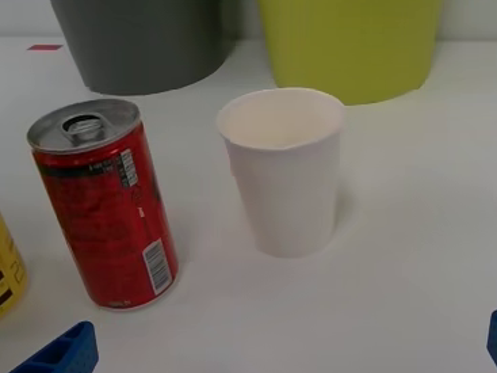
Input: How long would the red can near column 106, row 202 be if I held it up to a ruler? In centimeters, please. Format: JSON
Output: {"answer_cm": 11}
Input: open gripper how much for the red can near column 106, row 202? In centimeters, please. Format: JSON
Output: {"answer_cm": 5}
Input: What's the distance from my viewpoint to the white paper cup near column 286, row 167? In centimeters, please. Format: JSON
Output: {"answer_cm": 27}
